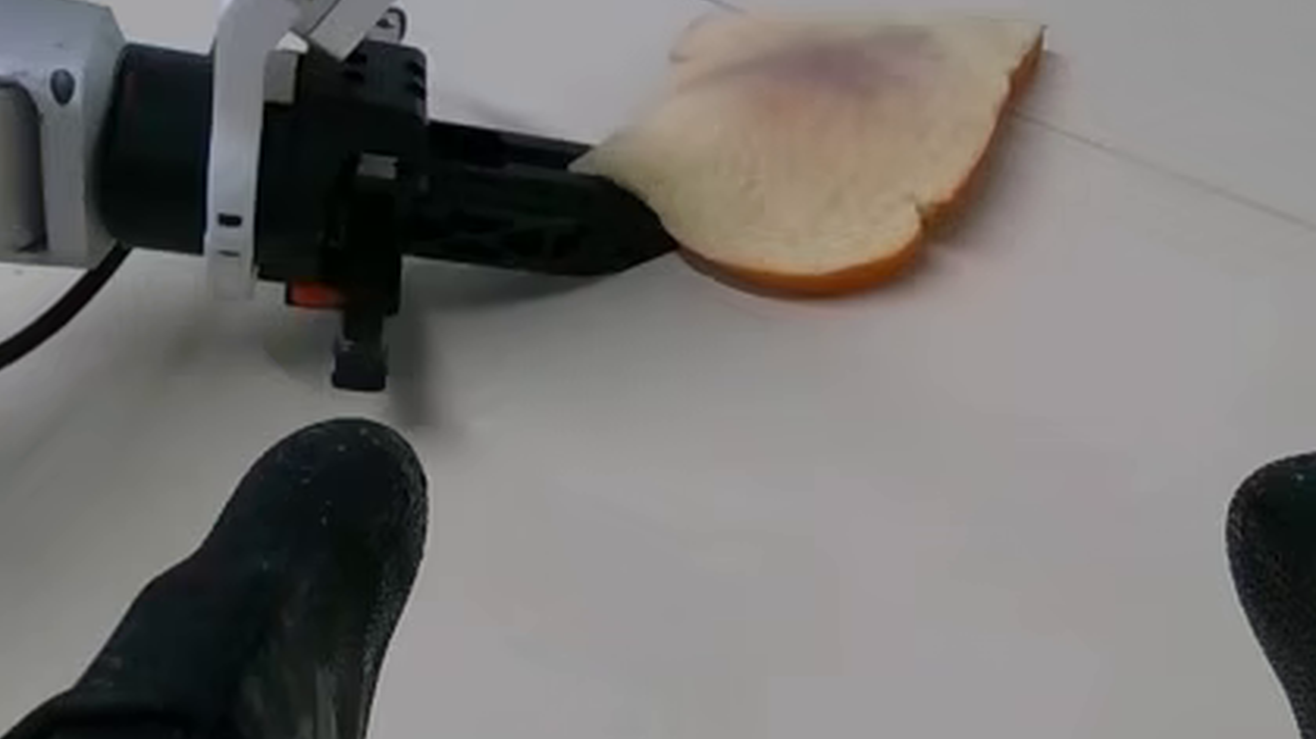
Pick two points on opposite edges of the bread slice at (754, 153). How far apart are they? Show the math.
Physical size: about 10.5 cm
Edge pixels: (593, 151), (985, 157)
Apparent size = sqrt((985 - 593)^2 + (157 - 151)^2) = 392 px
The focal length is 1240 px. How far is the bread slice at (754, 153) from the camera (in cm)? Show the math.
Depth = focal length * physical size / apparent size = 1240 * 10.5 / 392 = 33.2 cm
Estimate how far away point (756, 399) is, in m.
0.280
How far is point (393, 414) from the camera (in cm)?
29.4
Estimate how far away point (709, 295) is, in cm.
31.0
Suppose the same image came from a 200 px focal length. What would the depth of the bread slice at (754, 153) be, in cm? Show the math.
Depth = focal length * physical size / apparent size = 200 * 10.5 / 392 = 5.4 cm
